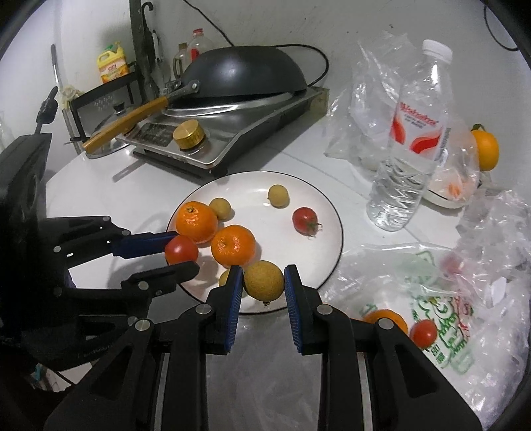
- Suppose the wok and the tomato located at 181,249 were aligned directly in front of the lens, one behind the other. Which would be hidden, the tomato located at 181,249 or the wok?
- the wok
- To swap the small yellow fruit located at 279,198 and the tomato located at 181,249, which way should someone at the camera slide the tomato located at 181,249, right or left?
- right
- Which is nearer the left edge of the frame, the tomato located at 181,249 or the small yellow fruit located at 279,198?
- the tomato
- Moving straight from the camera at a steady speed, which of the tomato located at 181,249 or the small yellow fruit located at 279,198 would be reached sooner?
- the tomato
